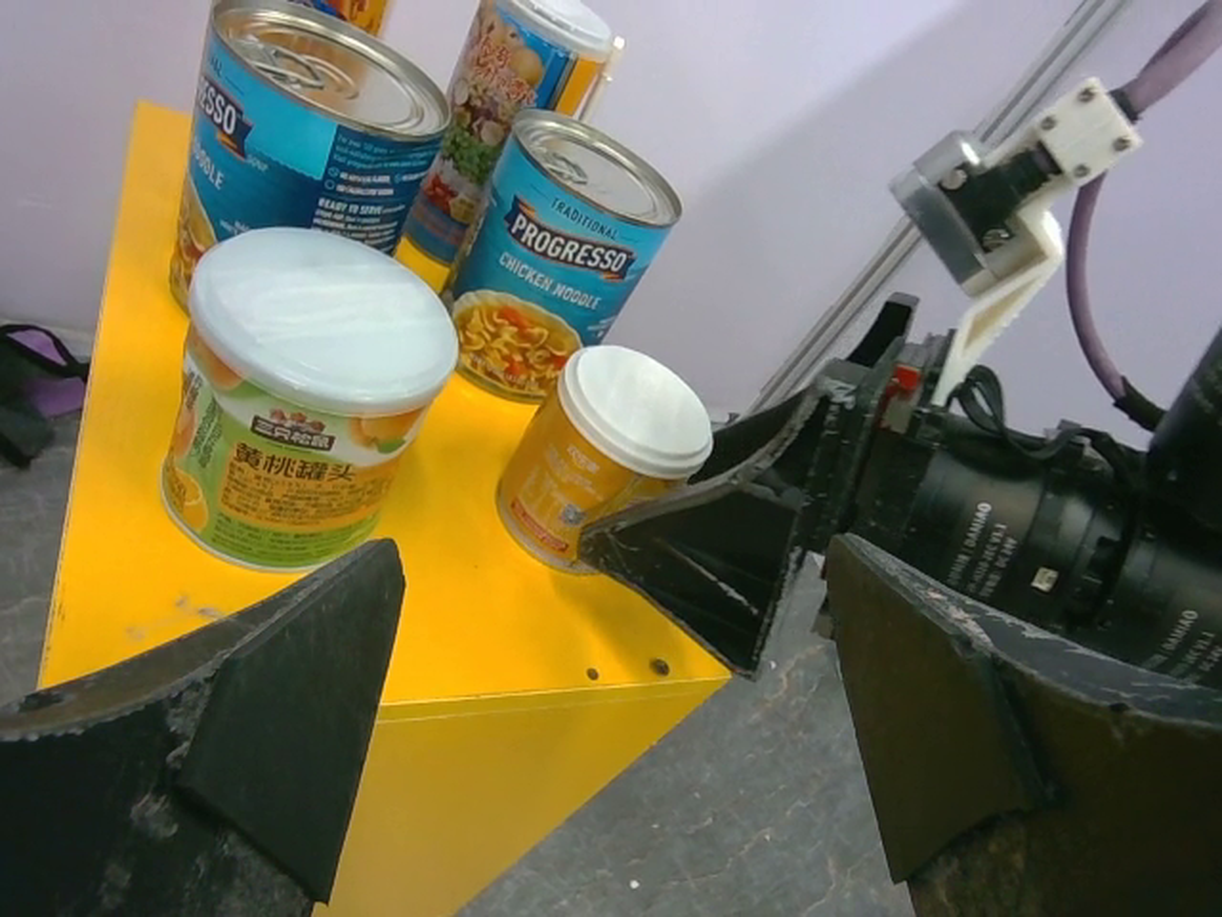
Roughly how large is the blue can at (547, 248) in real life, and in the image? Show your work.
Real size ≈ 13.4 cm
Opposite edges: (469, 378), (613, 141)
Size in the image = √((613 − 469)² + (378 − 141)²) = 277 px
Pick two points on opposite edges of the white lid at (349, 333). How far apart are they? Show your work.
Real size ≈ 7.3 cm
Opposite edges: (201, 259), (443, 380)
Size in the image = √((443 − 201)² + (380 − 259)²) = 271 px
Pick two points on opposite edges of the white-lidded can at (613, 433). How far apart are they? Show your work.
Real size ≈ 9.3 cm
Opposite edges: (514, 534), (674, 373)
Size in the image = √((674 − 514)² + (534 − 373)²) = 227 px
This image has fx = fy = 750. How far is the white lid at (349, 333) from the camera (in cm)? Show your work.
Distance from the camera = focal length × real size ÷ size in the image = 750 × 7.3 ÷ 271 = 20.2 cm
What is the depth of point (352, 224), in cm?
27.9
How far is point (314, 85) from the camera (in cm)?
26.2
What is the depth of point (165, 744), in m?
0.074
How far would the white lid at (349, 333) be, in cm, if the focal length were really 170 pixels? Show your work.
Distance from the camera = focal length × real size ÷ size in the image = 170 × 7.3 ÷ 271 = 4.6 cm
